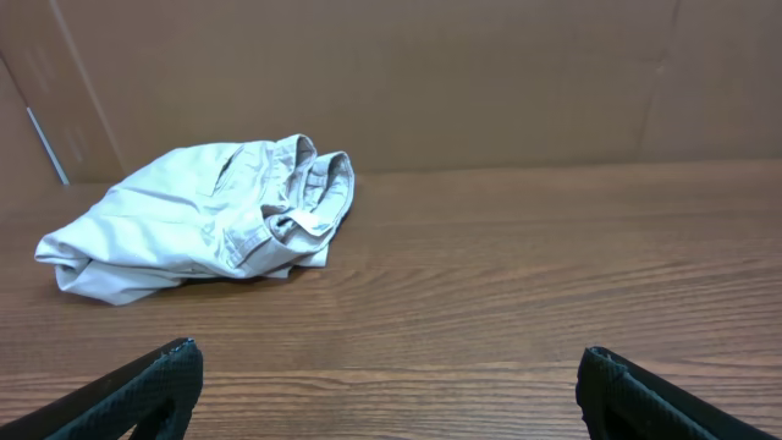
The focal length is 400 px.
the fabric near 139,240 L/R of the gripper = left
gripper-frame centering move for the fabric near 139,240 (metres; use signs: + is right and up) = (-0.235, -0.105)
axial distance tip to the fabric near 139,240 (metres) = 0.250
